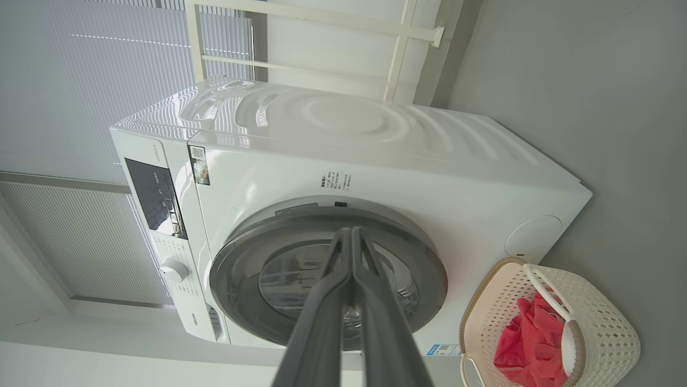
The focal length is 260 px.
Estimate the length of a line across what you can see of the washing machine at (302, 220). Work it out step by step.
Physical size ≈ 74.6 cm
Endpoints: (134, 197), (543, 255)
Apparent size = sqrt((543 - 134)^2 + (255 - 197)^2) = 413 px
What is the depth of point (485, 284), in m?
0.517
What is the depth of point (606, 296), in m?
0.443
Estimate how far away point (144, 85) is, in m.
1.185
